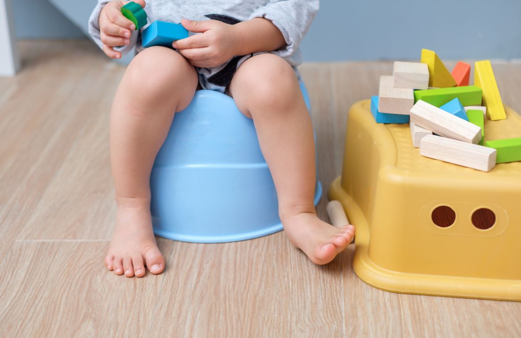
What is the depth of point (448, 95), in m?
0.893
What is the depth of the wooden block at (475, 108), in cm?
88.9
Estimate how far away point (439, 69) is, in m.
0.942
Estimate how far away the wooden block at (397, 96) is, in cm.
88.3
